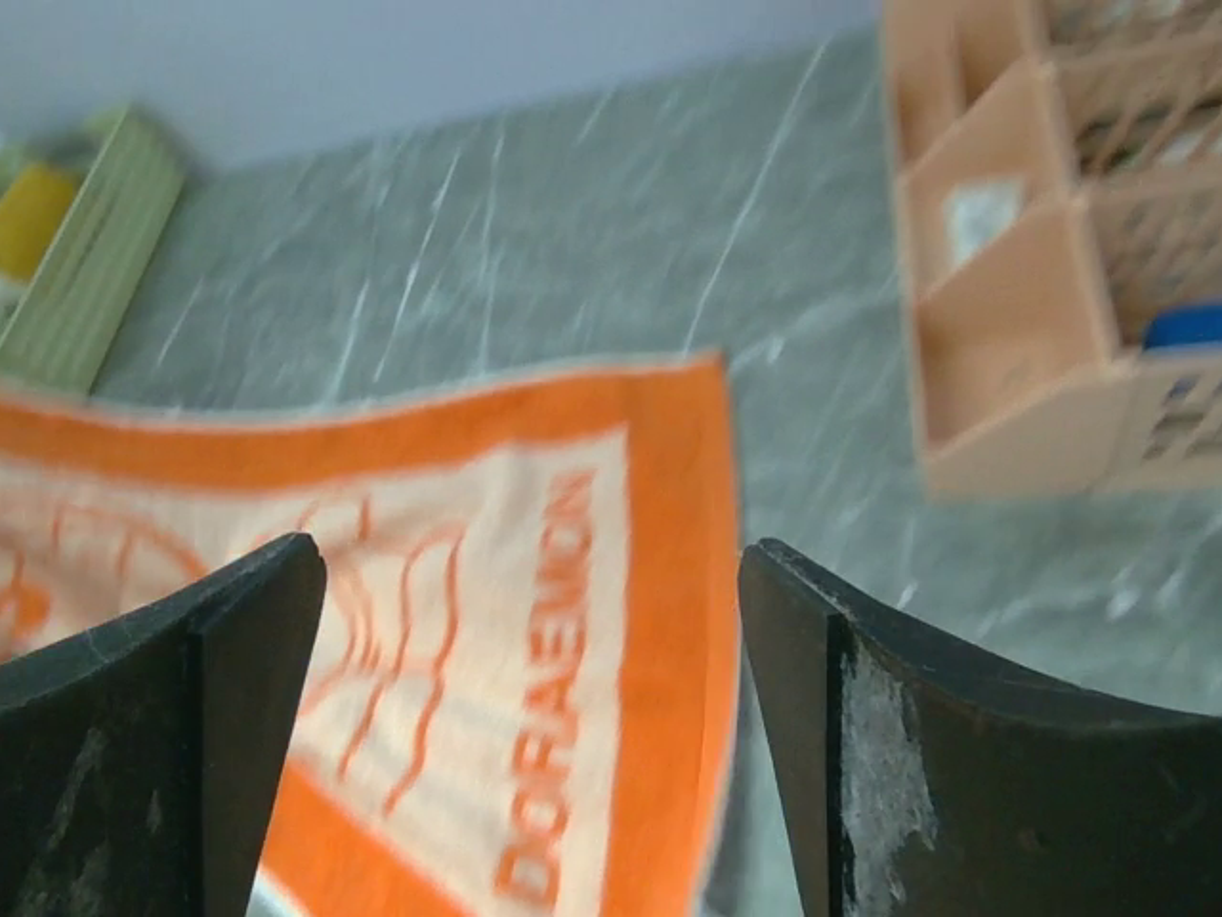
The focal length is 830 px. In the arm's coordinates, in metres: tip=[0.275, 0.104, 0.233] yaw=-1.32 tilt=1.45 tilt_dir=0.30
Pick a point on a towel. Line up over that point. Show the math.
Towel: at (508, 763)
Where the gripper would land: (767, 794)
Offset right in the picture ~ -0.114 m
Offset up in the picture ~ 0.021 m
Picture right, in the arm's axes = (cos(yaw), sin(yaw)) = (cos(-1.32), sin(-1.32)) = (0.248, -0.969)
Picture up, in the arm's axes = (-sin(yaw), cos(yaw)) = (0.969, 0.248)
Move = offset right * picture right + offset up * picture up = -0.114 * (0.248, -0.969) + 0.021 * (0.969, 0.248) = (-0.008, 0.116) m
Goal = tip + move = (0.275, 0.104) + (-0.008, 0.116) = (0.267, 0.220) m
Distance to move = sqrt((-0.008)**2 + 0.116**2) = 0.116 m
Lined up before moving (within 0.02 m)? 0.116 >= 0.02, so no
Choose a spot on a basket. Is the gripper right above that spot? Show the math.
Basket: at (1121, 132)
Where the gripper would land: (767, 794)
Offset right in the picture ~ 0.205 m
Offset up in the picture ~ 0.261 m
Picture right, in the arm's axes = (cos(yaw), sin(yaw)) = (cos(-1.32), sin(-1.32)) = (0.248, -0.969)
Picture up, in the arm's axes = (-sin(yaw), cos(yaw)) = (0.969, 0.248)
Move = offset right * picture right + offset up * picture up = 0.205 * (0.248, -0.969) + 0.261 * (0.969, 0.248) = (0.304, -0.134) m
Goal = tip + move = (0.275, 0.104) + (0.304, -0.134) = (0.579, -0.030) m
Distance to move = sqrt(0.304**2 + (-0.134)**2) = 0.332 m
Lined up (within 0.02 m)? 0.332 >= 0.02, so no
